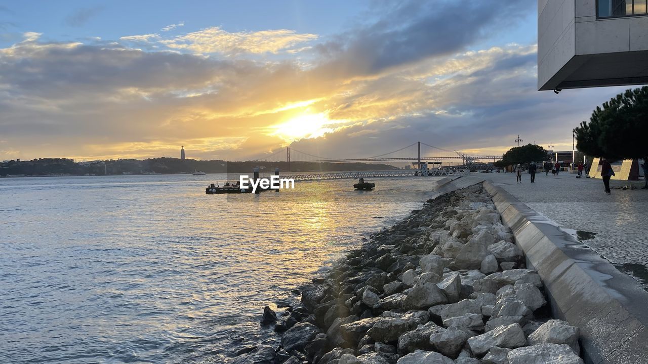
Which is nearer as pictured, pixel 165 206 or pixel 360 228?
pixel 360 228

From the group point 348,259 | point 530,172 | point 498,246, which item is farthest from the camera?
point 530,172

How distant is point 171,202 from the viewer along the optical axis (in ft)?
127

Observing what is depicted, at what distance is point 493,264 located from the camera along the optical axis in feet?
21.0

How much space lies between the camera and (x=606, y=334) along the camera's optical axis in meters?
3.25

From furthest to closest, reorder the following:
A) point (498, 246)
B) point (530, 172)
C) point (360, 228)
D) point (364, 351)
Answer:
point (530, 172)
point (360, 228)
point (498, 246)
point (364, 351)

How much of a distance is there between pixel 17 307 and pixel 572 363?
9.27 m

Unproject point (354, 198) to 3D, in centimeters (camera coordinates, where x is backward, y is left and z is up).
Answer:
(-3881, -274, -147)

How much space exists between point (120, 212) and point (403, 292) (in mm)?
28331

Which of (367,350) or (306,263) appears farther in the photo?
(306,263)

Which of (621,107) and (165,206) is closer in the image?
(621,107)

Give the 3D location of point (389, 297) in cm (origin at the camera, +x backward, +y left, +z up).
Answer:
(-593, -90, -157)

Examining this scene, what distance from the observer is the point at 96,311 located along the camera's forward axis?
7.97 m

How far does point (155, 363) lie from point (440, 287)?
12.5 feet

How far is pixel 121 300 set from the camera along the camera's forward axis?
8625 millimetres

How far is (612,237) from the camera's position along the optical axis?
6.66 metres

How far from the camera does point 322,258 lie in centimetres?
1174

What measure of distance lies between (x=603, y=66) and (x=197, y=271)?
54.0 feet

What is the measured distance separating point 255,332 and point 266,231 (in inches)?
461

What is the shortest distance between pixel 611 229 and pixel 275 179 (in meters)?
55.0

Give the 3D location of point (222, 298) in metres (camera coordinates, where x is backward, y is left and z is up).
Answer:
(-8.34, 1.95, -2.24)

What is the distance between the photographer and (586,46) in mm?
14773

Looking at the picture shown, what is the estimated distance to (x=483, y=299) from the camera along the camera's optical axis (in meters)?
4.95
